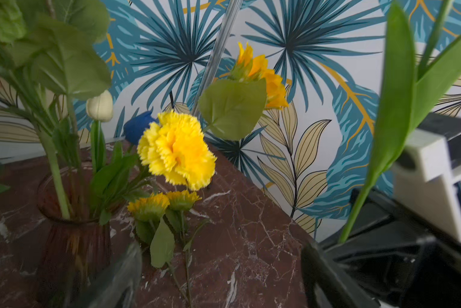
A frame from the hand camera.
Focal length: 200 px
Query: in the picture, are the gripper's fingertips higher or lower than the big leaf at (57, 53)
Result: The gripper's fingertips are lower in the picture.
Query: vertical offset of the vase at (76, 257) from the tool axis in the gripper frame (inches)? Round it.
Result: For the arm to point straight at the vase at (76, 257), its up/down shift in gripper coordinates is 7 in down.
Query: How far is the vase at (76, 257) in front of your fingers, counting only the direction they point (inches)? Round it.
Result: Something like 4 in.
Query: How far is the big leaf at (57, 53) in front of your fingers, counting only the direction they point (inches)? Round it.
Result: Something like 5 in.
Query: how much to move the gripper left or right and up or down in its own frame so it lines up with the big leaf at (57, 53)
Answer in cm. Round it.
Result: You'd move 13 cm to the left and 7 cm up.
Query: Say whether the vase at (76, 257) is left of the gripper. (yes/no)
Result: Yes.
